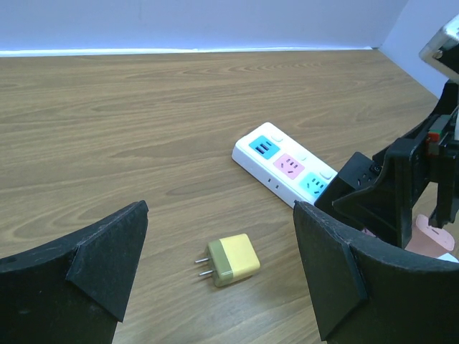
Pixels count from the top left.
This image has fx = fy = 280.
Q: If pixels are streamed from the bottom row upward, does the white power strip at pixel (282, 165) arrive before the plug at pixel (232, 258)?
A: no
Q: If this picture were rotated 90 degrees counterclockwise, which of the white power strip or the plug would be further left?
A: the white power strip
